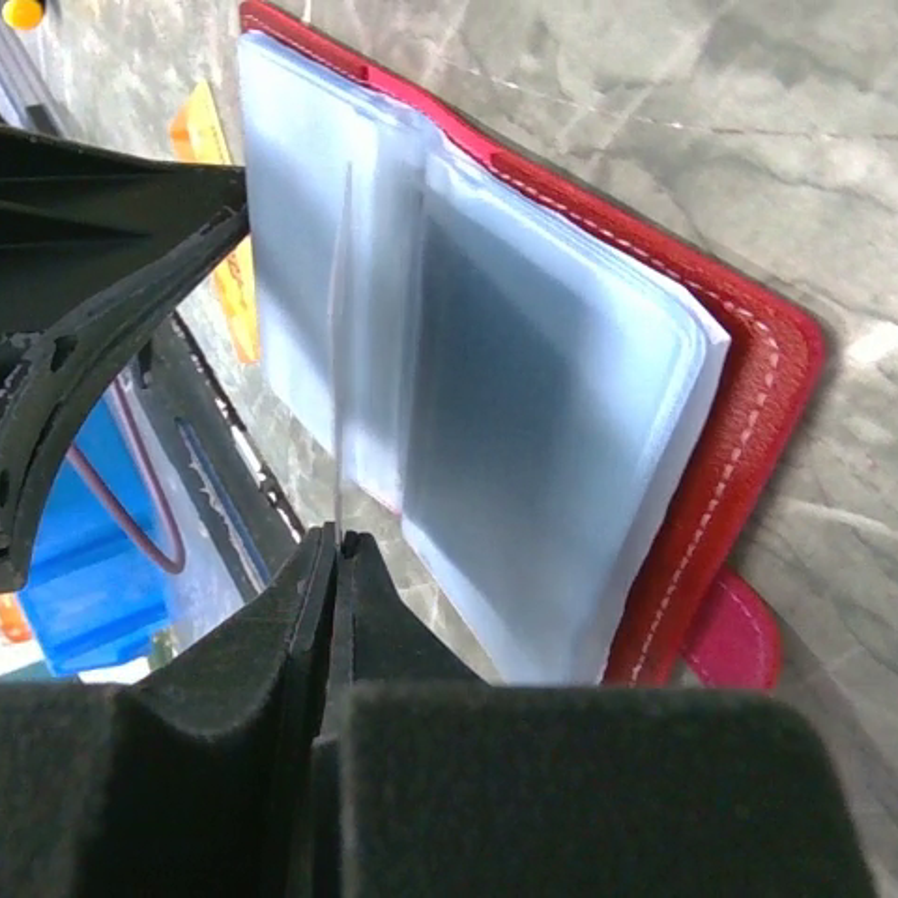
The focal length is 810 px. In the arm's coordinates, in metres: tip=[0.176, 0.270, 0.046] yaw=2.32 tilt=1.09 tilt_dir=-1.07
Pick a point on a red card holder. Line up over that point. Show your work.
Red card holder: pixel (779, 347)
Where the gripper would land: (468, 499)
Gap right in the picture ≈ 0.047 m
Gap up in the picture ≈ 0.057 m
Picture right, in the arm's axes = (cos(yaw), sin(yaw)) = (cos(2.32), sin(2.32)) = (-0.681, 0.732)
Picture up, in the arm's axes = (-sin(yaw), cos(yaw)) = (-0.732, -0.681)
Move = gap right × picture right + gap up × picture up = 0.047 × (-0.681, 0.732) + 0.057 × (-0.732, -0.681) = (-0.074, -0.004) m
Target = tip + move = (0.176, 0.270) + (-0.074, -0.004) = (0.102, 0.266) m
Distance to move = √((-0.074)² + (-0.004)²) = 0.074 m
Lined up before the move (within 0.02 m)? 0.074 ≥ 0.02, so no
